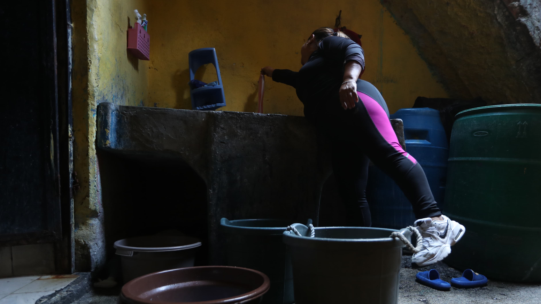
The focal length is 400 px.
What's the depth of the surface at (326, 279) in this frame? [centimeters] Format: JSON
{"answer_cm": 130.9}

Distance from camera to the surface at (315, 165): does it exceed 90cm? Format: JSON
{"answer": true}

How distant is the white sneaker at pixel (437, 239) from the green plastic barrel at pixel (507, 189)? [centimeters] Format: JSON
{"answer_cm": 70.2}

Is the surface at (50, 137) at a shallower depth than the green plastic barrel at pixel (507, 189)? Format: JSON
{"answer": true}

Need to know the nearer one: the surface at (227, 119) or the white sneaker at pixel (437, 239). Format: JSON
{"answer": "white sneaker at pixel (437, 239)"}

